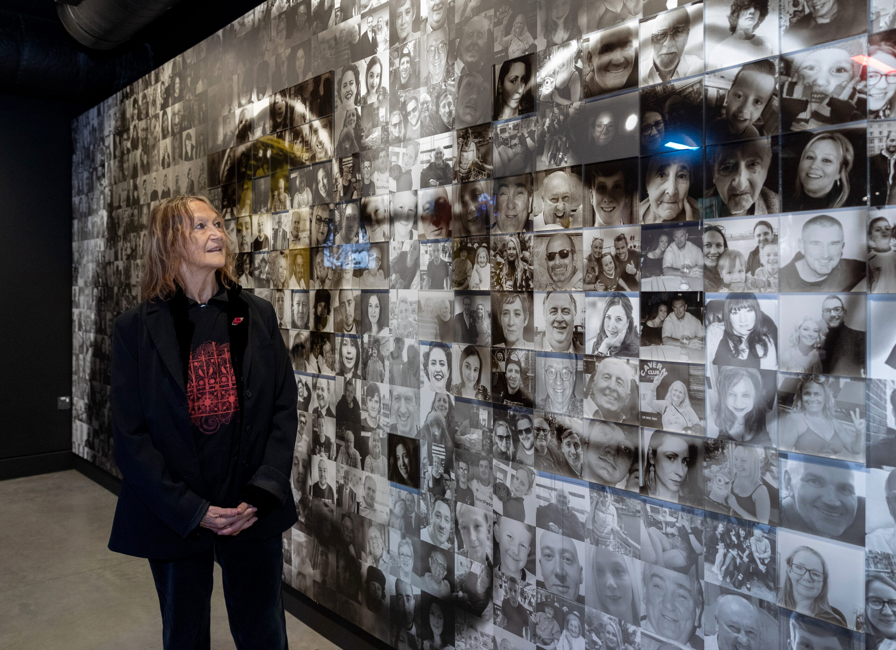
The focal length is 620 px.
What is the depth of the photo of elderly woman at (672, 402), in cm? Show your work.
Edges: (672, 362), (672, 431)
True span ≈ 17.0 cm
Apparent span = 431 − 362 = 69 px
Depth = focal length × true span / apparent span = 620 × 17.0 / 69 = 152.8 cm
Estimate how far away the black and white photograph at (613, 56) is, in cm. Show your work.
Edges: (636, 24), (583, 97)
True span ≈ 23.7 cm
Apparent span = √((636 − 583)² + (97 − 24)²) = 90 px
Depth = focal length × true span / apparent span = 620 × 23.7 / 90 = 163.3 cm
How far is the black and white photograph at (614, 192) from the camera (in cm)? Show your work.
Edges: (611, 161), (611, 225)
True span ≈ 17.1 cm
Apparent span = 225 − 161 = 64 px
Depth = focal length × true span / apparent span = 620 × 17.1 / 64 = 165.7 cm
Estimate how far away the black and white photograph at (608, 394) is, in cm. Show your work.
Edges: (611, 357), (611, 421)
True span ≈ 17.2 cm
Apparent span = 421 − 357 = 64 px
Depth = focal length × true span / apparent span = 620 × 17.2 / 64 = 166.6 cm
